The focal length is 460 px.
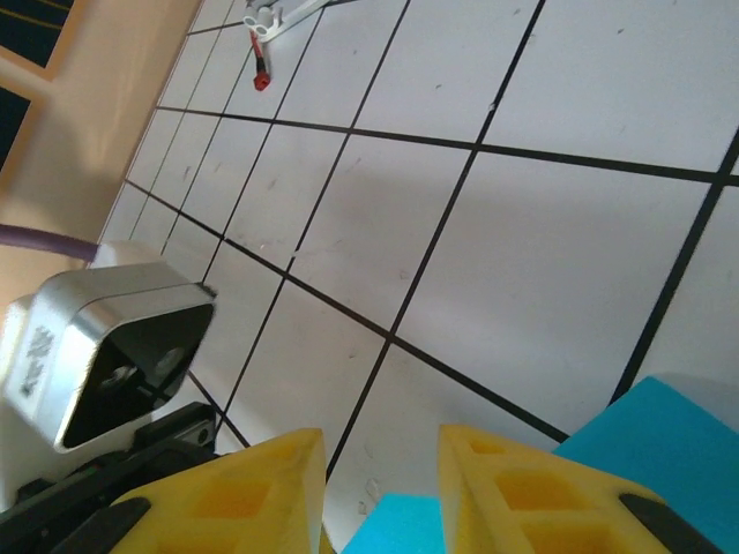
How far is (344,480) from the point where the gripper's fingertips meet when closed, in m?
0.137

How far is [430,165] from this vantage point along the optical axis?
235 mm

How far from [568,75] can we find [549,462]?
0.180 m

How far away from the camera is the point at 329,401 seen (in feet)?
0.774

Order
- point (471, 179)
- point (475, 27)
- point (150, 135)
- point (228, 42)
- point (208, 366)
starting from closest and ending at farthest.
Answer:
point (471, 179) < point (475, 27) < point (208, 366) < point (228, 42) < point (150, 135)

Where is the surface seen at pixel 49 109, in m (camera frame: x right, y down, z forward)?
(-0.399, -0.215, 0.562)

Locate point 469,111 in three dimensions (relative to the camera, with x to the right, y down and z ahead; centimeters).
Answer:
(5.0, -8.5, 22.7)

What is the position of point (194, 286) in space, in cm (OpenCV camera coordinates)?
(-5.3, 0.1, 13.7)

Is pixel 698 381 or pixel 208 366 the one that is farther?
pixel 208 366

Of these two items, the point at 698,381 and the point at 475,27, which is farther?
the point at 475,27

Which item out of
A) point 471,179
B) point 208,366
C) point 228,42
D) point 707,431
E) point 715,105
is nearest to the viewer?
point 707,431

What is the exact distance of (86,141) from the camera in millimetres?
594

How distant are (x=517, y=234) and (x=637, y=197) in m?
0.046

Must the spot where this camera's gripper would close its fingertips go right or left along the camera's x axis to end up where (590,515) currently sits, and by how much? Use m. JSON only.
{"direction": "right", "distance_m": 0.026}

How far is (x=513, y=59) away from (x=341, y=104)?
123mm

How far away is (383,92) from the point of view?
27.6 cm

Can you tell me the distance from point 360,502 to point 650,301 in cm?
14.6

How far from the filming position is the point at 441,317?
205 millimetres

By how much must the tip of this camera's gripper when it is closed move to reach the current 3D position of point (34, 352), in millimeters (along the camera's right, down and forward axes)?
(-84, -17, 18)

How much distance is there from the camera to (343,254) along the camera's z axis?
0.855 feet

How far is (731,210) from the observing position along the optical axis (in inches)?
5.65

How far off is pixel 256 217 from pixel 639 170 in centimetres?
24.9

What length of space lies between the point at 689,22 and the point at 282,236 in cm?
23.5

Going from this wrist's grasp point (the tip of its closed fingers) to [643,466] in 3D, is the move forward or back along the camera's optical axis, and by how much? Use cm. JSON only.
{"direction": "forward", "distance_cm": 3.7}

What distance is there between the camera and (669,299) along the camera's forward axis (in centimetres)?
14.8

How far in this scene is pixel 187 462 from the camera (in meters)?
0.148
